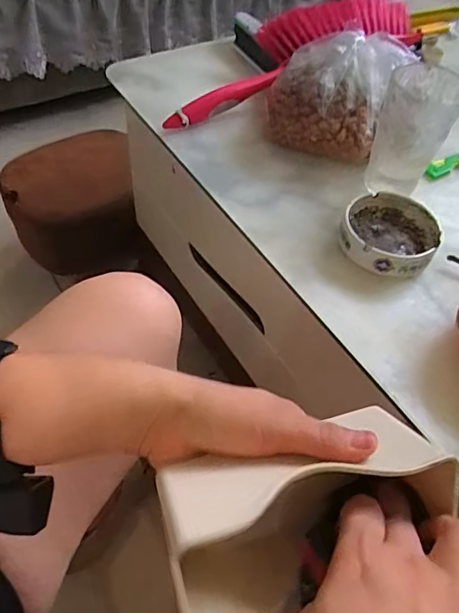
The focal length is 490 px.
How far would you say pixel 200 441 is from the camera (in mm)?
267

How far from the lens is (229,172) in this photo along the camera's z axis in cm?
59.8

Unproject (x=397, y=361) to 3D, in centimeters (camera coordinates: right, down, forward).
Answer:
(15.2, 5.0, 44.4)

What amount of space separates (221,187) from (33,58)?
0.838 metres

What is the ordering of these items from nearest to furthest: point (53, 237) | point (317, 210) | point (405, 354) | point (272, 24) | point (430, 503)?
point (430, 503)
point (405, 354)
point (317, 210)
point (272, 24)
point (53, 237)

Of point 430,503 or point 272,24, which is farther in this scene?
point 272,24

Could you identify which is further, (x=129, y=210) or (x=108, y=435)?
(x=129, y=210)

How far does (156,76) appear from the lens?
71.9 cm

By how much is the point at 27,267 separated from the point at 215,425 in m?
0.931

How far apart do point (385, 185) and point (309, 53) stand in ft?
0.633

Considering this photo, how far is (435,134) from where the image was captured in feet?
1.604

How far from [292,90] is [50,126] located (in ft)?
3.454

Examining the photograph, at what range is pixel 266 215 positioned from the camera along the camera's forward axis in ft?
1.805

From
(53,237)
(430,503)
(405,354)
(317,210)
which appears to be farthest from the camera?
(53,237)

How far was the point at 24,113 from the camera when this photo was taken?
4.369 feet

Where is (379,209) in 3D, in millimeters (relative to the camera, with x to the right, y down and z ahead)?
(167, -108, 545)

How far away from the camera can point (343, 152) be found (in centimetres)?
57.8

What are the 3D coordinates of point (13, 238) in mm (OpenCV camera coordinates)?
(-472, -148, 1069)

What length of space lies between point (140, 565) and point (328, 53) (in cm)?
73.5

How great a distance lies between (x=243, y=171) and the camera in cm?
60.0

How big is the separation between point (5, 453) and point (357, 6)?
0.728m

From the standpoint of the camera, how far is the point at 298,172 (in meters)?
0.596

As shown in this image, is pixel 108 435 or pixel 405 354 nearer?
pixel 108 435
